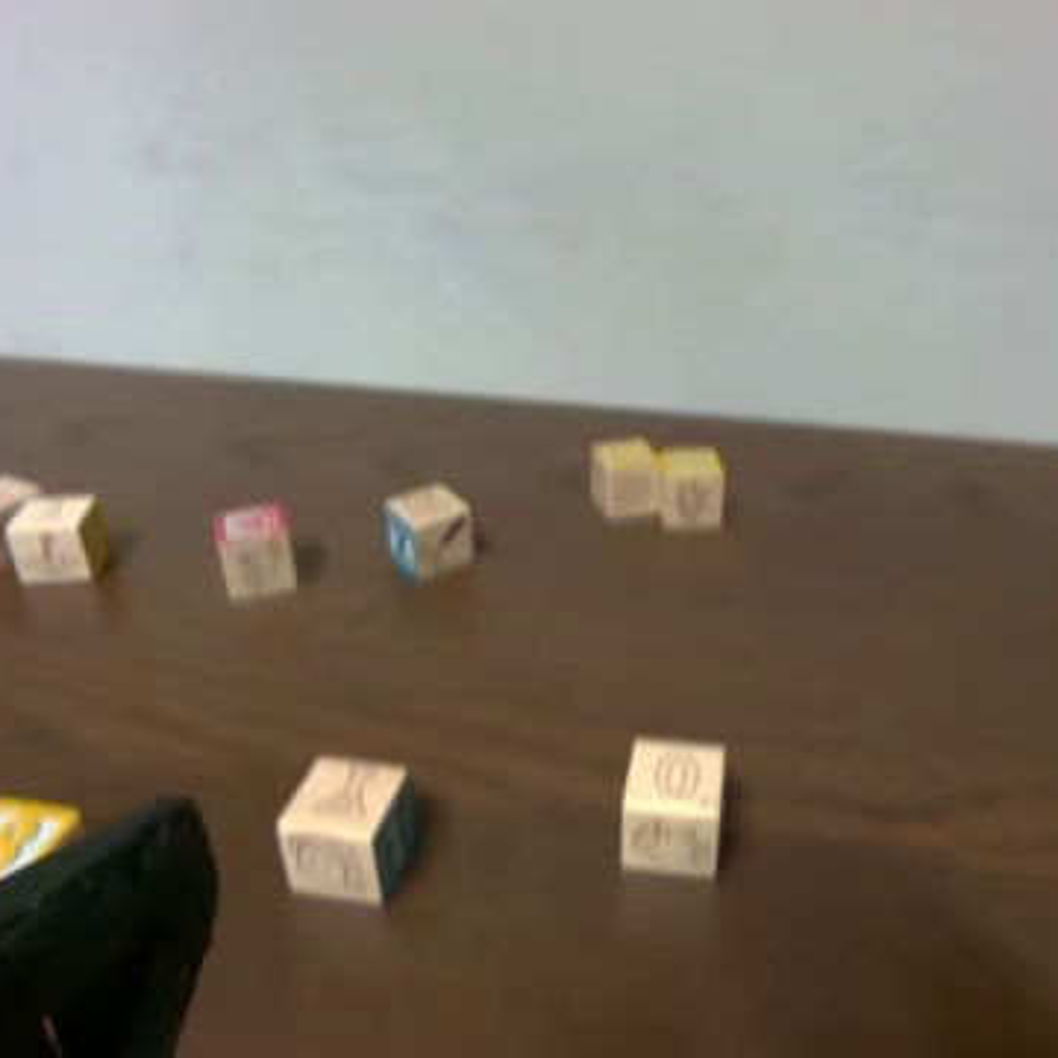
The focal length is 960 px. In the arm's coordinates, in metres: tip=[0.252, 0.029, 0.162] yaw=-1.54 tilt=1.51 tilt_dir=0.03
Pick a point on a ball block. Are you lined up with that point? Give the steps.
Ball block: pixel (351, 818)
Going straight down, the gripper lands: below the image
Error right in the image ≈ -0.092 m
Error up in the image ≈ 0.138 m
Image right, in the arm's axes = (cos(yaw), sin(yaw)) = (cos(-1.54), sin(-1.54)) = (0.031, -1.000)
Image up, in the arm's axes = (-sin(yaw), cos(yaw)) = (1.000, 0.031)
Move = error right × image right + error up × image up = -0.092 × (0.031, -1.000) + 0.138 × (1.000, 0.031) = (0.135, 0.096) m
Target = tip + move = (0.252, 0.029) + (0.135, 0.096) = (0.387, 0.125) m
Length of the move = √(0.135² + 0.096²) = 0.166 m
Lined up (within 0.02 m)? 0.166 ≥ 0.02, so no
